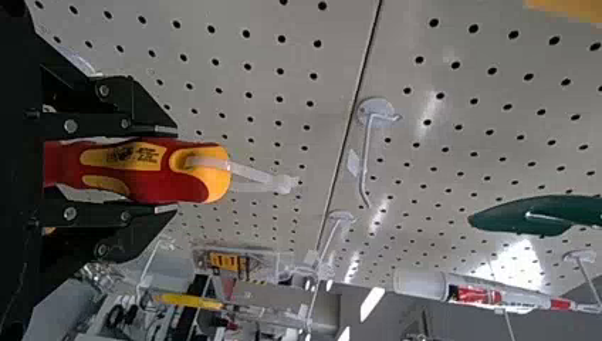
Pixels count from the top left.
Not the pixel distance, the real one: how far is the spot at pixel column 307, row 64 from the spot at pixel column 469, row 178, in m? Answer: The spot at pixel column 307, row 64 and the spot at pixel column 469, row 178 are 0.215m apart.
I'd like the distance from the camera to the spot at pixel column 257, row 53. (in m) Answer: The spot at pixel column 257, row 53 sits 0.259m from the camera.
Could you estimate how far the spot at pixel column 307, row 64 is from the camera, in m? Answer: From the viewpoint of this photo, the spot at pixel column 307, row 64 is 0.262m away.
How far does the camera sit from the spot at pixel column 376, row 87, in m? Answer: From the look of it, the spot at pixel column 376, row 87 is 0.269m from the camera.
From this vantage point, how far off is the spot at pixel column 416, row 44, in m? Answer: The distance from the camera to the spot at pixel column 416, row 44 comes out to 0.237m.
